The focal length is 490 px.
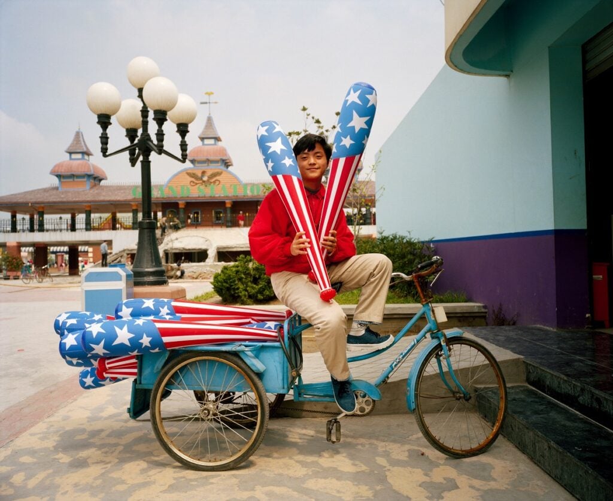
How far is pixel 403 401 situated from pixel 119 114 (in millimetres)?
8036

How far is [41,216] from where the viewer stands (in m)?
38.7

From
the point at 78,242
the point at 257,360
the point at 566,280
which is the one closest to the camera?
the point at 257,360

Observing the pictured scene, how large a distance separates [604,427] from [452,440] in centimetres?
94

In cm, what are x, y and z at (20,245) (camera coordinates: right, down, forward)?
(-2264, -38, 3834)

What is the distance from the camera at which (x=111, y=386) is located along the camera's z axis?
5152 mm

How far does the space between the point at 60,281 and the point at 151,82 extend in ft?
77.6

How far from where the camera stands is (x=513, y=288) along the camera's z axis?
5781mm

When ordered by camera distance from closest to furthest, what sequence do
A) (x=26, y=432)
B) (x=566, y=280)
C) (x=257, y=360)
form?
(x=257, y=360) < (x=26, y=432) < (x=566, y=280)

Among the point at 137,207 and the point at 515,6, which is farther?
the point at 137,207

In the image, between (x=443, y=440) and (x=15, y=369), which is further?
(x=15, y=369)

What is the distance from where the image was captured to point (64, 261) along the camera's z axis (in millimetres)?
66375

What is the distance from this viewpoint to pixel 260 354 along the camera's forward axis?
3.11m

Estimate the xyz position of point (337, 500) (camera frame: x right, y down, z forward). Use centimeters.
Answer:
(17, 136, 263)

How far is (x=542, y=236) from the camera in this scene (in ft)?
17.0

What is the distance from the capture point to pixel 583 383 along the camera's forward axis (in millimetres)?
3254

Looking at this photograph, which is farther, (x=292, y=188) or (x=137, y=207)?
(x=137, y=207)

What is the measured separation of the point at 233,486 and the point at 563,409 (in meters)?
2.27

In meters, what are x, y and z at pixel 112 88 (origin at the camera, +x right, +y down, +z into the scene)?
(-3.54, -2.96, 8.84)

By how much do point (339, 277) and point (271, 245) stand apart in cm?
55

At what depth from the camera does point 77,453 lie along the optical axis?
3340 mm

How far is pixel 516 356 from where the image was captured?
4039mm

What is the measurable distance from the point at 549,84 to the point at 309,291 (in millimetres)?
3651
